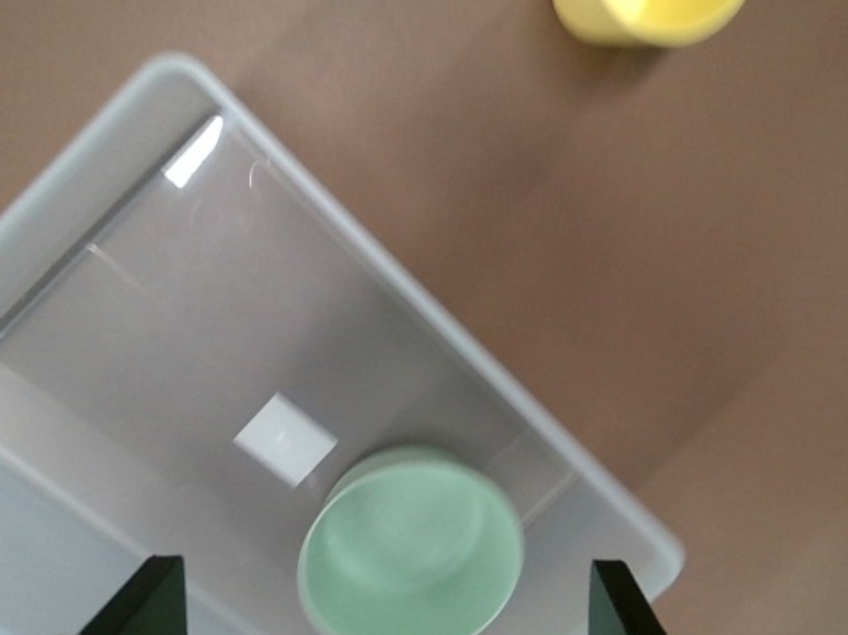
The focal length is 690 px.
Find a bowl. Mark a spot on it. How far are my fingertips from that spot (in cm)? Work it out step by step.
Where the fingertips would meet: at (390, 571), depth ≈ 16.4 cm
Bowl: at (413, 552), depth ≈ 41.7 cm
Ahead = object depth - fingertip depth = 41.7 - 16.4 = 25.3 cm
Right of the fingertips ≈ -0.2 cm
Down from the fingertips ≈ 8.4 cm
Straight-line distance = sqrt(ahead^2 + right^2 + down^2) = sqrt(25.3^2 + (-0.2)^2 + 8.4^2) = 26.7 cm
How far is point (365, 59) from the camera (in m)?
0.34
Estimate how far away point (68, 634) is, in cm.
32.5
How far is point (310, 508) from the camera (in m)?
0.40
